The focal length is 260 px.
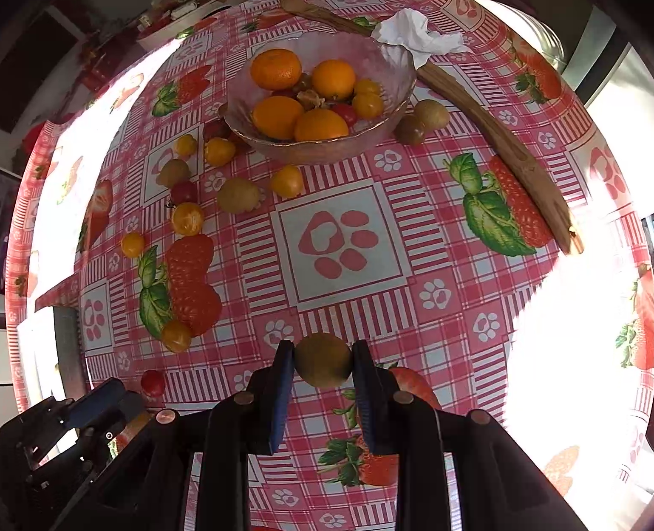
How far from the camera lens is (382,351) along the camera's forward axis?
143 mm

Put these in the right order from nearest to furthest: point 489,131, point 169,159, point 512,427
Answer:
point 512,427 → point 489,131 → point 169,159

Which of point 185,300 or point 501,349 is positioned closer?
point 501,349

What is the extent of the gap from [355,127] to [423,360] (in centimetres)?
16.4

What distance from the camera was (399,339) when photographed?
144 mm

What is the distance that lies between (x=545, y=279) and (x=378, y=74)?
7.78 inches

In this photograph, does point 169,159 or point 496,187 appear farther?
point 169,159

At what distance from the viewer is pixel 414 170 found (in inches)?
6.40

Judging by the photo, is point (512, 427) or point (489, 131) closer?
point (512, 427)

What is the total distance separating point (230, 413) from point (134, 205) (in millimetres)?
229

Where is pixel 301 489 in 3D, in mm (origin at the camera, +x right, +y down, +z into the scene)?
(-17, 154, 131)

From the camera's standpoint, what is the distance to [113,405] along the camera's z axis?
0.104 meters

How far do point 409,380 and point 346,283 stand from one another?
0.228 feet

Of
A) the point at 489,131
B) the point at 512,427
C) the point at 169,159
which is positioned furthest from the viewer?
the point at 169,159

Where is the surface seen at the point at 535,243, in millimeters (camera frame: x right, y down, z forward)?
(146, -19, 140)

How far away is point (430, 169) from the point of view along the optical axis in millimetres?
161

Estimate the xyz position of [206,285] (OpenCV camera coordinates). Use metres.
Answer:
(-0.083, 0.013, 0.168)

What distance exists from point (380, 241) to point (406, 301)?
39mm

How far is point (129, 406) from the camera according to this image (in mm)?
115

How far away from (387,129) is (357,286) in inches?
3.73

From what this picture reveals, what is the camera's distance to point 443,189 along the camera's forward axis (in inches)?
6.18

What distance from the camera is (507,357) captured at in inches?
5.15

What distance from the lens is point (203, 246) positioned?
174mm
